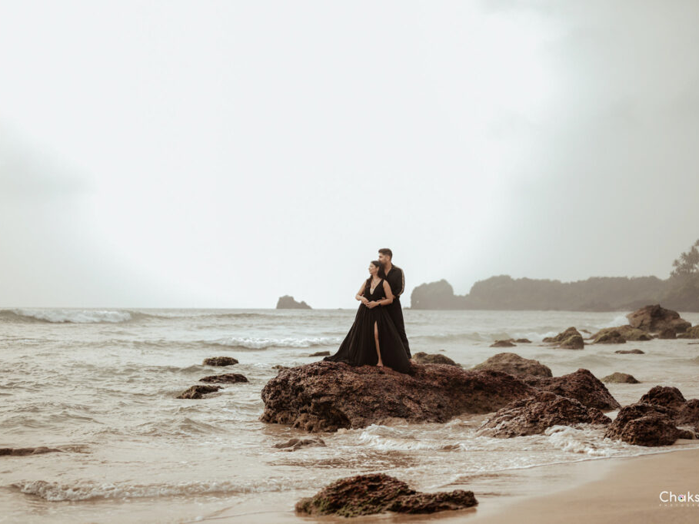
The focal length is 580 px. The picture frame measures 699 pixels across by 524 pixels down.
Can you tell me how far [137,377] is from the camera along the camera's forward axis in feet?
45.3

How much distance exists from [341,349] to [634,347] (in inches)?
782

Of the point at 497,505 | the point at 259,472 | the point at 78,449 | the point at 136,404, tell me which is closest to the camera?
the point at 497,505

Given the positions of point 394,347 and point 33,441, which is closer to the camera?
point 33,441

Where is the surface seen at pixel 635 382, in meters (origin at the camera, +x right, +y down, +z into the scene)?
(6.69, 2.82, 13.61)

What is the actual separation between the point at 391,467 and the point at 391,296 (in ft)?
12.4

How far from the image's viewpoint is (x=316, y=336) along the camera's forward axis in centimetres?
3331

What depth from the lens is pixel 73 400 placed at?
1026cm

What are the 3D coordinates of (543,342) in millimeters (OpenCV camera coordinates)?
(10239, 4262, 30689)

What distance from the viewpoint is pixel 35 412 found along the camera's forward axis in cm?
893

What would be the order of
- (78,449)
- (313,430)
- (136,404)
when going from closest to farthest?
(78,449)
(313,430)
(136,404)

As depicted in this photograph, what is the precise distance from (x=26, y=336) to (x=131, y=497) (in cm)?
2225

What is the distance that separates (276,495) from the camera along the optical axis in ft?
16.3

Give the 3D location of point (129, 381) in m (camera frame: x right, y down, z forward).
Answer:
(-5.05, 2.75, 13.15)

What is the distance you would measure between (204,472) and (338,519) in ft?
7.62

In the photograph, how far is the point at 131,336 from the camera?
1105 inches

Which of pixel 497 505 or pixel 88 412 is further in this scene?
pixel 88 412

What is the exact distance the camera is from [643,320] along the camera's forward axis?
1299 inches

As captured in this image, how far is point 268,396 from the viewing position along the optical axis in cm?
921

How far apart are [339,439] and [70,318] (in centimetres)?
3614

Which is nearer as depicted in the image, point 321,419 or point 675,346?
point 321,419

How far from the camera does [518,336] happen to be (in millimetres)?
36070

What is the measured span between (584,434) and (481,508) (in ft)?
10.8
